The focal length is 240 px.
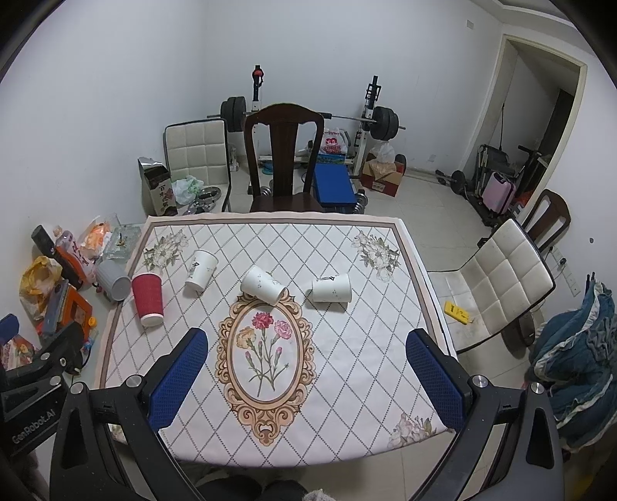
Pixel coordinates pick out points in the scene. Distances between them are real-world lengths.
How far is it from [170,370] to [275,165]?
1.292 meters

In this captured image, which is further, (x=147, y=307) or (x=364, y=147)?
(x=364, y=147)

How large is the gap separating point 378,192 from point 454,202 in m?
1.015

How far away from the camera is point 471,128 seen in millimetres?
2049

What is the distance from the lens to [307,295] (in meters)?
0.583

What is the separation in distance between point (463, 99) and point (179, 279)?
9.996 feet

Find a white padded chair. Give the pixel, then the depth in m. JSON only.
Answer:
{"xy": [497, 285], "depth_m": 0.830}

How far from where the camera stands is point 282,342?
0.501m

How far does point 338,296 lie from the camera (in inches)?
21.14

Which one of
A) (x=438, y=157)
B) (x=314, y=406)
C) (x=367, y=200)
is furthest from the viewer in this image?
(x=438, y=157)

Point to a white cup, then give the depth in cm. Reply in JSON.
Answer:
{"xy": [263, 285], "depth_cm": 52.3}

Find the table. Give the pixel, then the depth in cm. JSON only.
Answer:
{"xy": [347, 366], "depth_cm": 47.8}

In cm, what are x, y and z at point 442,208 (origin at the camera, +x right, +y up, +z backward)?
(144.5, 56.4, -220.4)

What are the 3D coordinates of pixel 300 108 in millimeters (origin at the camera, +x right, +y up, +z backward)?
(-35, 789, -1045)

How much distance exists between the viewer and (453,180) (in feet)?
8.054

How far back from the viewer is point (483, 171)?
84.41 inches

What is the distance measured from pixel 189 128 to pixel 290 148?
0.628m

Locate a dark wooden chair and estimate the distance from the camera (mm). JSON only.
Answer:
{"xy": [283, 158], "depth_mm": 1207}

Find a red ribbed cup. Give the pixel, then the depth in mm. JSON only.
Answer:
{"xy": [148, 300], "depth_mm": 456}

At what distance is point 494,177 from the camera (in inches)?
77.20

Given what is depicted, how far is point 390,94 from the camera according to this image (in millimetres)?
1821

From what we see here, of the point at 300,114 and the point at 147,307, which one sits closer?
the point at 147,307
